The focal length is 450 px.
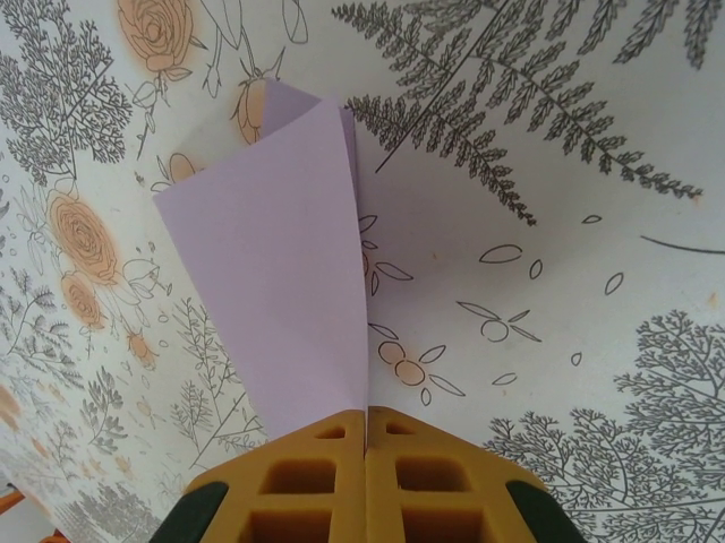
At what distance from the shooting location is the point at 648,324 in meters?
0.09

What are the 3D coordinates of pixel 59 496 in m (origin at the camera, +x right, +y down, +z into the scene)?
(-0.287, 0.213, 0.417)

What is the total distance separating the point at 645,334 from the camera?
9.4cm

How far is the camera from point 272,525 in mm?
60

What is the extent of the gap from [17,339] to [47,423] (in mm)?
90

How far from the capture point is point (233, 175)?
123 millimetres

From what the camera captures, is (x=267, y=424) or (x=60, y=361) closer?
(x=267, y=424)

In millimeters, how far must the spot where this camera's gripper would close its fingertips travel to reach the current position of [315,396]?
58

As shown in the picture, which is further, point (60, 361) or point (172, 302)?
point (60, 361)

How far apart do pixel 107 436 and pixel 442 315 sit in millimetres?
262

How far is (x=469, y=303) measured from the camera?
111 mm

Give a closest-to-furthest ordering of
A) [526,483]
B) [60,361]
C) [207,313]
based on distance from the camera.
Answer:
[526,483], [207,313], [60,361]

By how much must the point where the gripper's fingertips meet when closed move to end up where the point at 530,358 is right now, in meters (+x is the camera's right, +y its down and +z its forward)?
(0.041, -0.013, 0.016)

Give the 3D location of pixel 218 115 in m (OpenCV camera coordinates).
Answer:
(-0.040, -0.042, 0.121)

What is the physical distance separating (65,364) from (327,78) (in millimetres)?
248

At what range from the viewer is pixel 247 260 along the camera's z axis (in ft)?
0.45

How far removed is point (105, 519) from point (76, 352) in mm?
225

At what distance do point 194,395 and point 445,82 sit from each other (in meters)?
0.17

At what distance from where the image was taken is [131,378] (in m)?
0.22

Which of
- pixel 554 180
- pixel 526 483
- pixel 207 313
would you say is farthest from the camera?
pixel 207 313

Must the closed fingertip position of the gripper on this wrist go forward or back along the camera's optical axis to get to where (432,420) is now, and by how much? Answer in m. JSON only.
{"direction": "forward", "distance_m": 0.042}

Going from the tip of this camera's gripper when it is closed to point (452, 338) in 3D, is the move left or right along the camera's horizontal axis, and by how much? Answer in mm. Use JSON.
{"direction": "right", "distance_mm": 23}

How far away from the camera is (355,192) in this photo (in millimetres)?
111

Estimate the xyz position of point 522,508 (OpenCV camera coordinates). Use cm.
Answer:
(2.1, 3.1, 5.8)

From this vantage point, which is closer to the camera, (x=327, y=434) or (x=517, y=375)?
(x=327, y=434)

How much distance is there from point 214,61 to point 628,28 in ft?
0.30

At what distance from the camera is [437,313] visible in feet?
0.38
